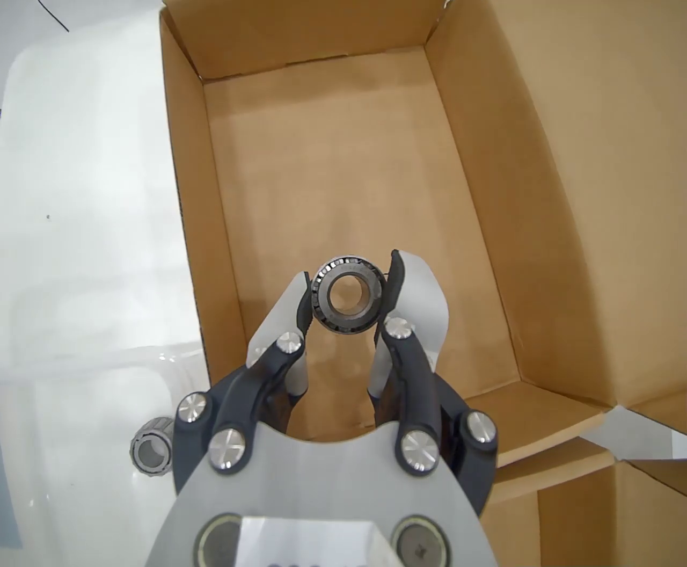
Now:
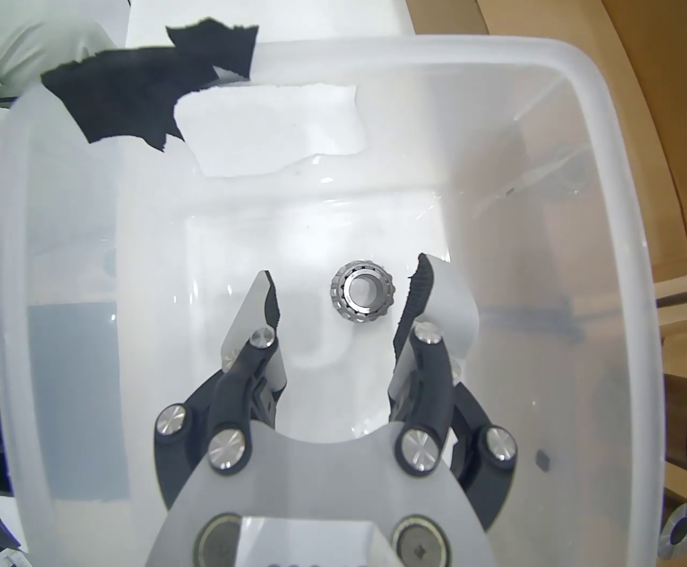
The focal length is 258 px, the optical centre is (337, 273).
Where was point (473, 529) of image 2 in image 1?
on the gripper
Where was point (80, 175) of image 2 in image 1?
out of view
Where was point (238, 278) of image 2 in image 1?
[73, 430]
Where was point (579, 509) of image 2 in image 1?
out of view
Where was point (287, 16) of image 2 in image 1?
[108, 184]
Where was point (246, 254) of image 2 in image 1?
[77, 410]
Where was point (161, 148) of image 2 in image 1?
out of view
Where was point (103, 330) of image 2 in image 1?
out of view
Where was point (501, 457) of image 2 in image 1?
on the gripper
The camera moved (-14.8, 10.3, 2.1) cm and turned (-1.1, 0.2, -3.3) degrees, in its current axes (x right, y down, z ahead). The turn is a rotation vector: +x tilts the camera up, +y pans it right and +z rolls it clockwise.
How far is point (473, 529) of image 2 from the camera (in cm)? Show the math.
In image 1: it moves with the camera, so can't triangulate
Depth by eye ≈ 4.5 cm
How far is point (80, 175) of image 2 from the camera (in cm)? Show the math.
In image 1: out of view, so can't triangulate
Depth by eye ≈ 15.9 cm
